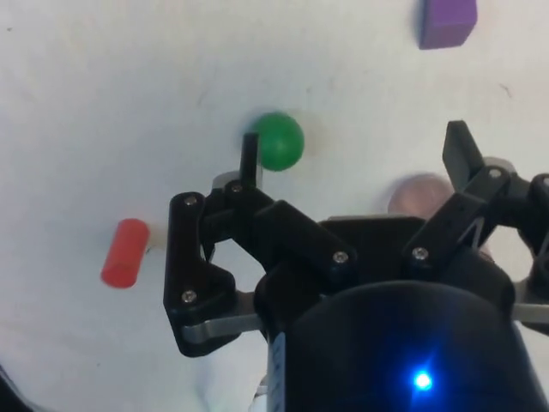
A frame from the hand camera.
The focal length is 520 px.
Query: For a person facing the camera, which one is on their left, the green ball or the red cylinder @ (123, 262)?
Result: the green ball
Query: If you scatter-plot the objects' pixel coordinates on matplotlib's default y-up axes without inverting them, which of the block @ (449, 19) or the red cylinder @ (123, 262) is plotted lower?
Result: the block
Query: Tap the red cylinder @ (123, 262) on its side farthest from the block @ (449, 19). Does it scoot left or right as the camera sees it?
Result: right
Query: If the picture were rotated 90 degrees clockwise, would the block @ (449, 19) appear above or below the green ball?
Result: below
